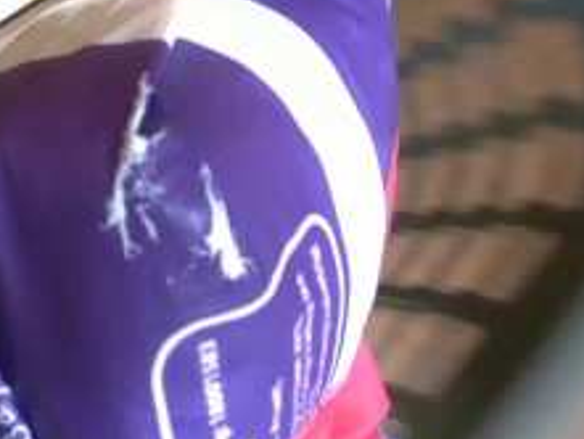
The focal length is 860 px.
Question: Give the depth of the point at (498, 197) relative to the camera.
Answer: About 282 mm.

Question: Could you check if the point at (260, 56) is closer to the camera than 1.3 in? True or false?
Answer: False.

